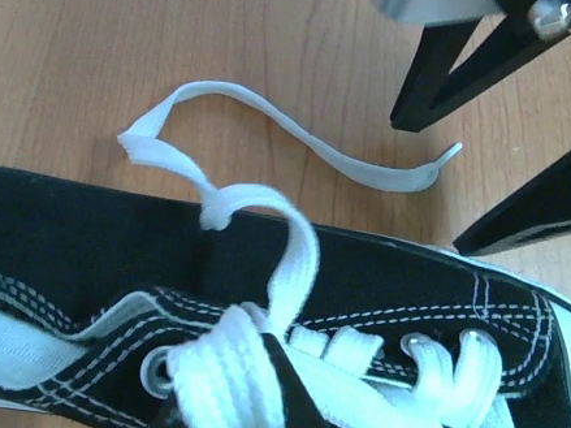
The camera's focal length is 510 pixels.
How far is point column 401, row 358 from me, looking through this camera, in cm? 13.2 cm
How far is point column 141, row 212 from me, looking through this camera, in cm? 14.5 cm
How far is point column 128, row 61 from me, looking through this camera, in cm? 19.4 cm
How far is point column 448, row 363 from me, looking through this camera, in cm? 13.1 cm
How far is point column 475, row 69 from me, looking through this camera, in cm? 18.6 cm
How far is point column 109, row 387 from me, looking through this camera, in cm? 10.0 cm
